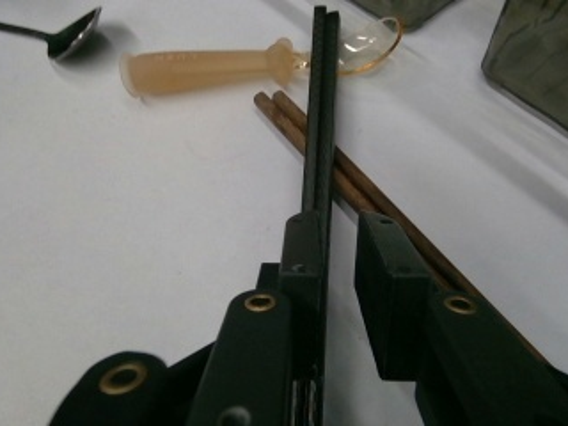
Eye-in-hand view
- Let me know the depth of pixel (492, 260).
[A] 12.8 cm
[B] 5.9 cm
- [A]
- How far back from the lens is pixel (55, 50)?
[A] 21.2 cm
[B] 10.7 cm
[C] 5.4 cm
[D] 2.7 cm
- [A]
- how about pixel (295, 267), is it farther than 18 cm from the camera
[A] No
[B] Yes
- [A]
